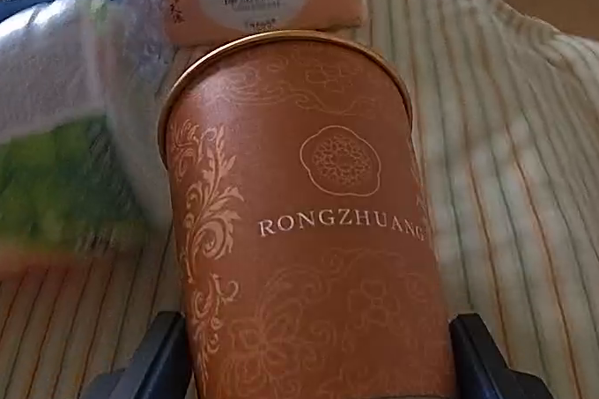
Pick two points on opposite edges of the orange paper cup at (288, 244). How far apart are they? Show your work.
Physical size ≈ 5.4 cm
Edges: (180, 262), (428, 221)
Size in the image = √((428 − 180)² + (262 − 221)²) = 251 px
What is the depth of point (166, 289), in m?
0.17
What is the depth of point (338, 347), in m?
0.09
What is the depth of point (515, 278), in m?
0.16
